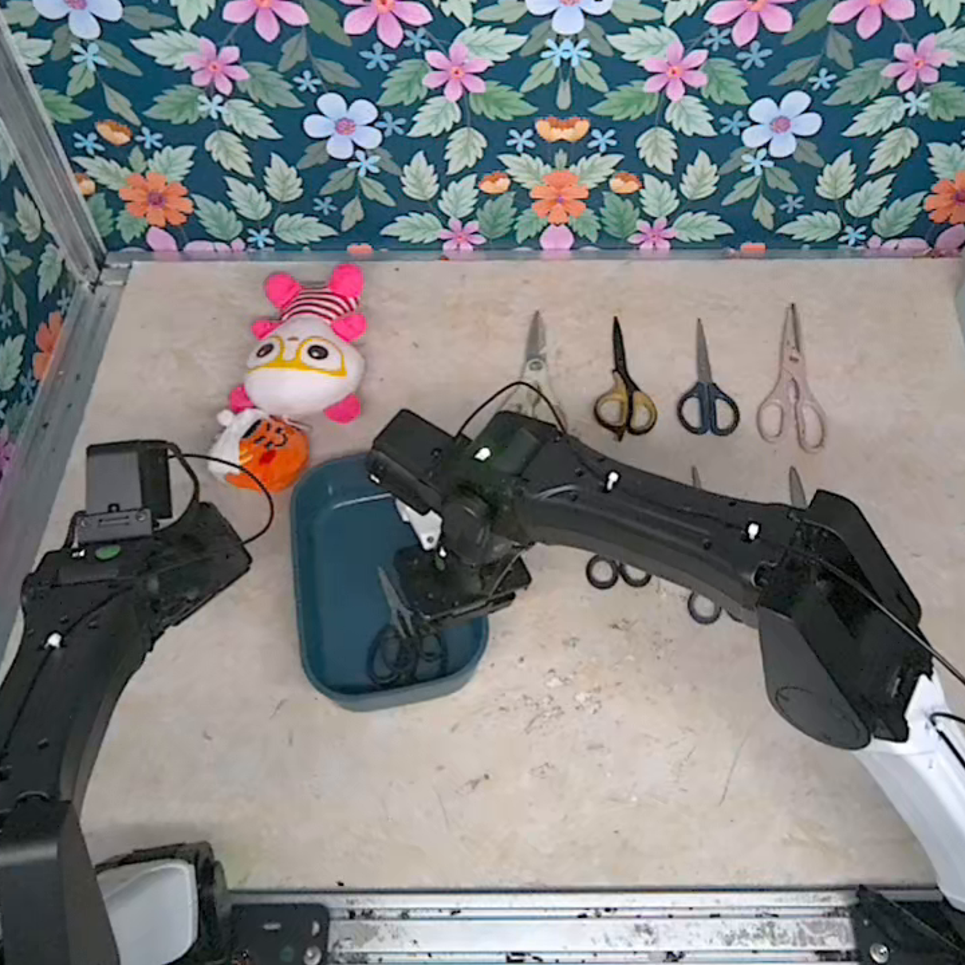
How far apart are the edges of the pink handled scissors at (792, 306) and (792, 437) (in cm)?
17.4
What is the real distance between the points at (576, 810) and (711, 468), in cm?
38.5
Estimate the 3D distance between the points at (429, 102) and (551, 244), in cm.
25.9
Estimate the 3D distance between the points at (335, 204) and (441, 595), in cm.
59.0
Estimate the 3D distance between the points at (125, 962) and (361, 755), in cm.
32.7
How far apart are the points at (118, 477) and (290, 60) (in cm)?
54.6
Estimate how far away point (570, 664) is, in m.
0.908
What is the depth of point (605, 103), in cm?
110.6
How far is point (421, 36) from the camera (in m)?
1.039
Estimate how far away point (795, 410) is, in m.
1.084
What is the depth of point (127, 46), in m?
1.043
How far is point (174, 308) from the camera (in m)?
1.190
